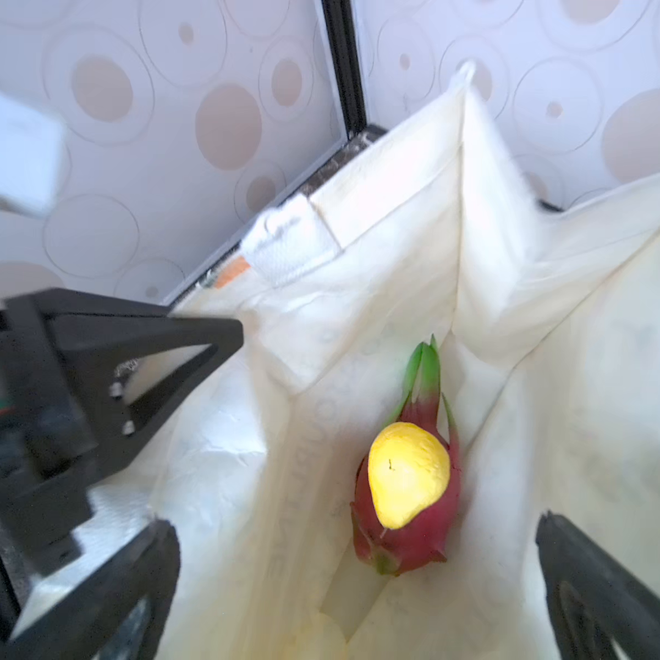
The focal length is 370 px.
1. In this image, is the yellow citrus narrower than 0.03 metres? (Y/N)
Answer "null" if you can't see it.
N
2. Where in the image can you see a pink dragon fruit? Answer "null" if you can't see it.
<414, 537>
